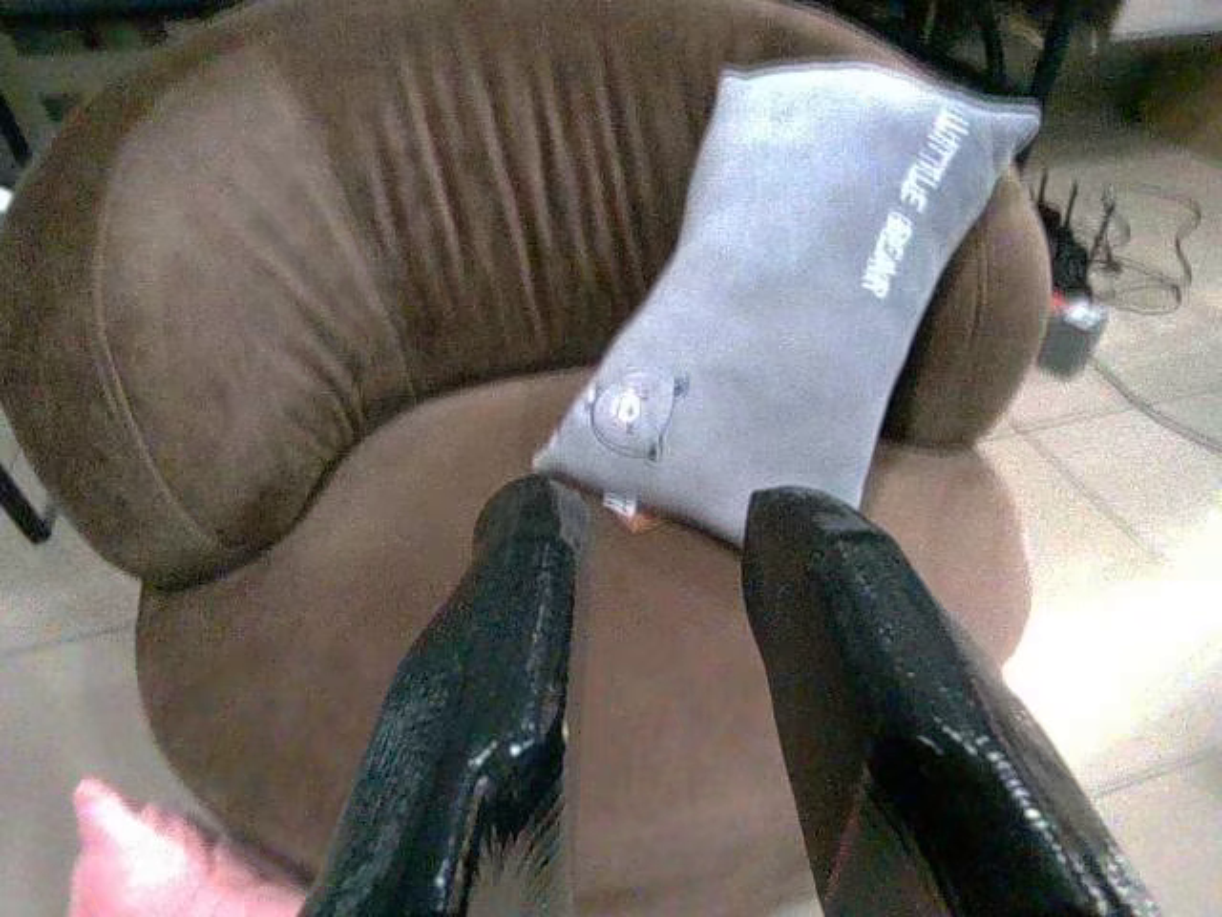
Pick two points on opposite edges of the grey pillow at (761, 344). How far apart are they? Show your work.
Actual size ~ 40.2 cm
Opposite edges: (680, 516), (891, 71)
Size in pixels = sqrt((891 - 680)**2 + (516 - 71)**2) = 492 px
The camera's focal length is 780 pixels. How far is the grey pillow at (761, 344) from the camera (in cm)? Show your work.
Distance = focal length * actual size / size in pixels = 780 * 40.2 / 492 = 63.7 cm
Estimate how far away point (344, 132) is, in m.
0.683
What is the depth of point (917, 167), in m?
0.591
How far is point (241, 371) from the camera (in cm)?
60.8
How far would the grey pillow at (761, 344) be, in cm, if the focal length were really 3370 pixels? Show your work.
Distance = focal length * actual size / size in pixels = 3370 * 40.2 / 492 = 275.4 cm
